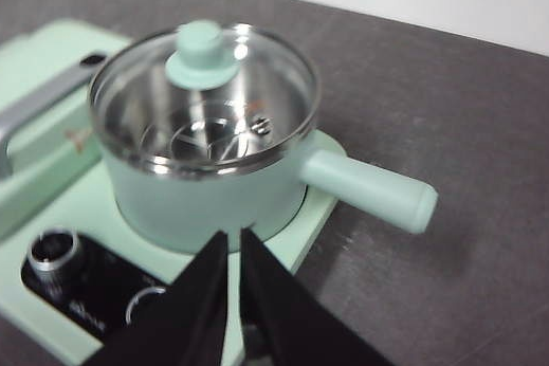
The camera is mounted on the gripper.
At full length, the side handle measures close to 0.082 metres.
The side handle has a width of 0.029 metres.
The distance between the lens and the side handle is 0.295 metres.
